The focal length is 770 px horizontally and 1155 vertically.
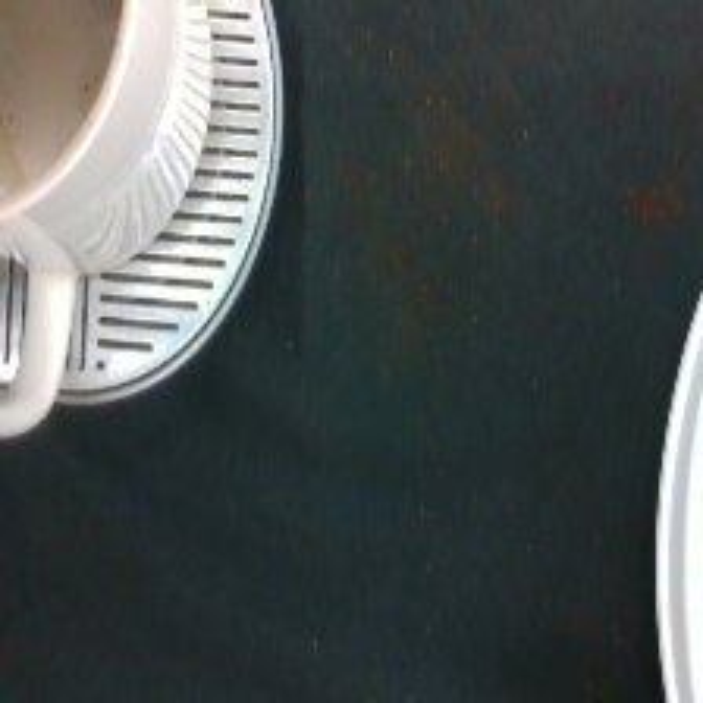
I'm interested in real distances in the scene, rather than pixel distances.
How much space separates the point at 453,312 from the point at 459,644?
0.090m

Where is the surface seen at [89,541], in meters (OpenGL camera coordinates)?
(-0.109, -0.051, -0.311)

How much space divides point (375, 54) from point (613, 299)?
0.390 feet

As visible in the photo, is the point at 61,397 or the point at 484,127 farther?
the point at 484,127

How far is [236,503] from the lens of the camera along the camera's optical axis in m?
0.313

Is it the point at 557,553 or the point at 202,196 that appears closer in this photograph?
the point at 202,196

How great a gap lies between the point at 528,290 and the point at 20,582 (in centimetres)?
21.9

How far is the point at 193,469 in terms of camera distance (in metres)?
0.313

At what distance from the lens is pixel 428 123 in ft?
1.046

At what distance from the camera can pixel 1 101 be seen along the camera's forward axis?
287 millimetres

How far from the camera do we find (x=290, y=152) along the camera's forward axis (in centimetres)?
31.7

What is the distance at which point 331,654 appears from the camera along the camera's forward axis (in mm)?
312

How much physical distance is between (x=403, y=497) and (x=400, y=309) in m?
0.052

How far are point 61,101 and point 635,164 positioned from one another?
0.226 meters

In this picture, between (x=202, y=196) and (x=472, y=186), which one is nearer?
(x=202, y=196)

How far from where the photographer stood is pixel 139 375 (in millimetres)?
292

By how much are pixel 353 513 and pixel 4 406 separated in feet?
0.437

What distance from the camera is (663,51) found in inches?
12.58

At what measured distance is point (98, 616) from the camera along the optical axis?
1.020 feet

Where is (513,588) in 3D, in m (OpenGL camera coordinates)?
(0.061, -0.064, -0.314)

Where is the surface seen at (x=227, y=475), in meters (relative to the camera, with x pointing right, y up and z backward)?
(-0.055, -0.033, -0.313)
